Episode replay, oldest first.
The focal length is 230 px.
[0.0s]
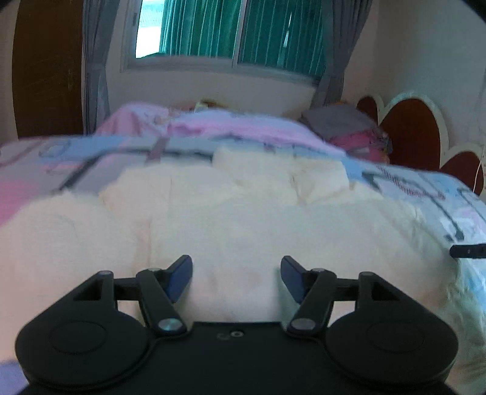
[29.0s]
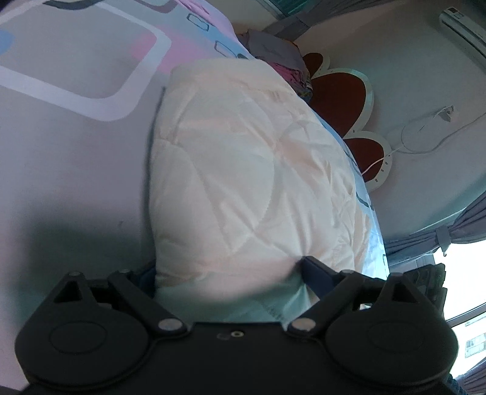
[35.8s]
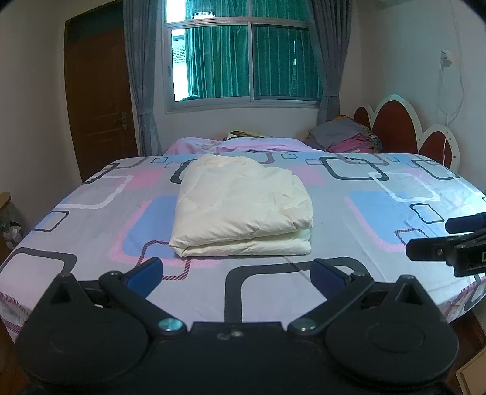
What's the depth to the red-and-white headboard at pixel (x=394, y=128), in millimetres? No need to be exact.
1534 millimetres

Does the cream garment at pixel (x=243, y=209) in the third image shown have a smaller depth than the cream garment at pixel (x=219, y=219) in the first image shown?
no

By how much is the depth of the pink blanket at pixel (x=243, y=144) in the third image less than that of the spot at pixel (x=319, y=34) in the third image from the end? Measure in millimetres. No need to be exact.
240 millimetres

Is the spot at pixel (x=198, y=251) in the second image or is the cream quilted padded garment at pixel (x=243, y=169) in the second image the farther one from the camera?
the cream quilted padded garment at pixel (x=243, y=169) in the second image

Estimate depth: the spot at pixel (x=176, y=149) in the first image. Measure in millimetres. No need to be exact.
423 millimetres

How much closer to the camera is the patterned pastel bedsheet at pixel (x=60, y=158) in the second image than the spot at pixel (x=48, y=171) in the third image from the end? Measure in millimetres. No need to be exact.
170 millimetres

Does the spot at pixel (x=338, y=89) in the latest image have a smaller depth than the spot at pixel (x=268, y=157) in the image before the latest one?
no

